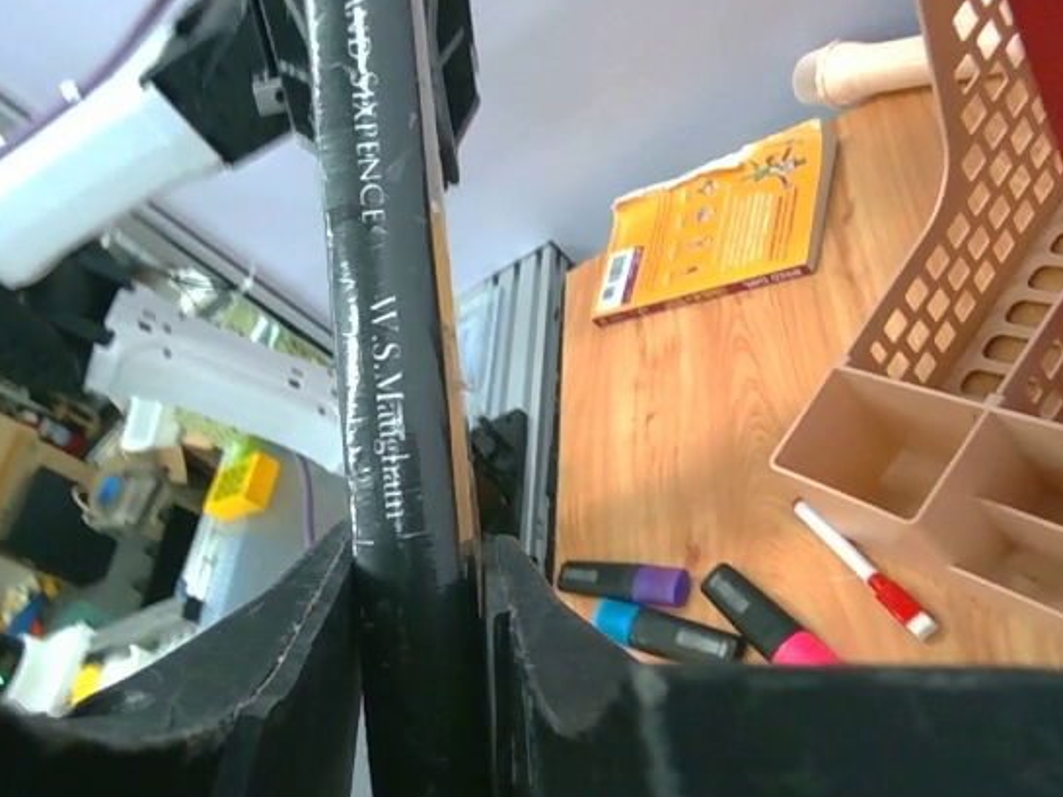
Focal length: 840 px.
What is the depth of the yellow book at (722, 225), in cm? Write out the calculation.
True size ≈ 19.3 cm
Opposite edges: (607, 264), (828, 190)
Size in pixels = √((828 - 607)² + (264 - 190)²) = 233 px
Depth = focal length · true size / size in pixels = 840 · 19.3 / 233 = 69.6 cm
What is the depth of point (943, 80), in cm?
40.3
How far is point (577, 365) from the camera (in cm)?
73.2
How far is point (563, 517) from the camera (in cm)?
64.9
